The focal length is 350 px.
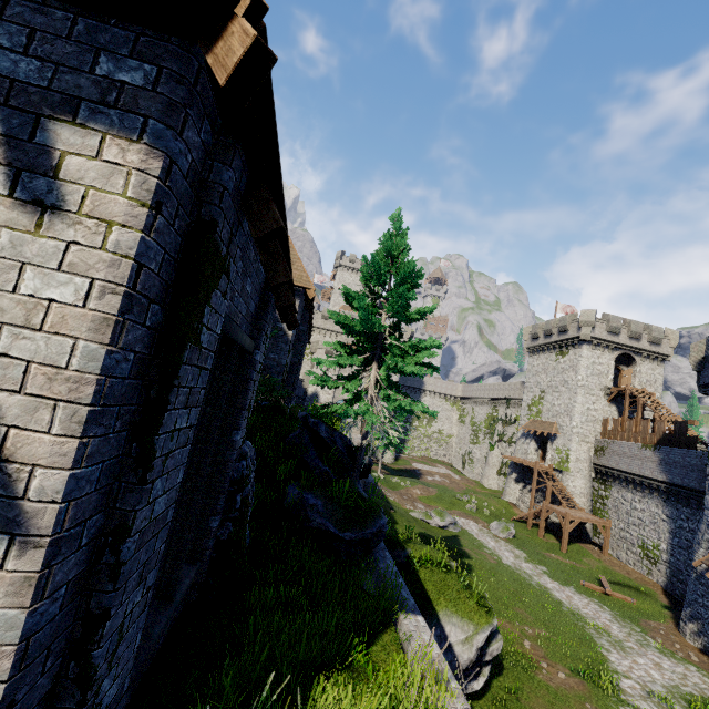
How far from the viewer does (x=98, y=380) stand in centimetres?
214

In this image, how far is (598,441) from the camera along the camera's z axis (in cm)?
3603

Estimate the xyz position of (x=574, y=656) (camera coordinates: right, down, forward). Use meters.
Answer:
(9.76, 13.40, 15.73)

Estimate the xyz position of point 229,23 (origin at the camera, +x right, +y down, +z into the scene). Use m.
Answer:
(-0.68, -1.79, 1.92)

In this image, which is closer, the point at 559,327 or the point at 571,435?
the point at 571,435

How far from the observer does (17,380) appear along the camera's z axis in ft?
6.70

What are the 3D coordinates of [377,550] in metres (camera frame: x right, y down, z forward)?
(0.66, 5.71, 10.36)

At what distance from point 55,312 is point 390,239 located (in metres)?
12.0

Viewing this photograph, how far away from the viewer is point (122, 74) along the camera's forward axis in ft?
7.60

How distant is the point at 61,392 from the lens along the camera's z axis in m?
2.06

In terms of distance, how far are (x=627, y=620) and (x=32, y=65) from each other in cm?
3043

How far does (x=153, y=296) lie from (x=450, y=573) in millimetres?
14212

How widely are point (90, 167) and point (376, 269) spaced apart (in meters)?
10.8

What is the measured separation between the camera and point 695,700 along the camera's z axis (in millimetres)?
14391

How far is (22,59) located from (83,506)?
9.35ft

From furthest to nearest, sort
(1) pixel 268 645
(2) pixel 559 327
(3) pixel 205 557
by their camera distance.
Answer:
(2) pixel 559 327
(3) pixel 205 557
(1) pixel 268 645

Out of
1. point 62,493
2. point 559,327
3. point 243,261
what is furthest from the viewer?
point 559,327

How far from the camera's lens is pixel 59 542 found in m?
2.07

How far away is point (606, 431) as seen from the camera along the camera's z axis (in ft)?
118

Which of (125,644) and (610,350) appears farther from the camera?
(610,350)

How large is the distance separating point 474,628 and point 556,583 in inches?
692

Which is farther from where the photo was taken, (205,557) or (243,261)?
(205,557)

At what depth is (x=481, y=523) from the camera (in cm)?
3459
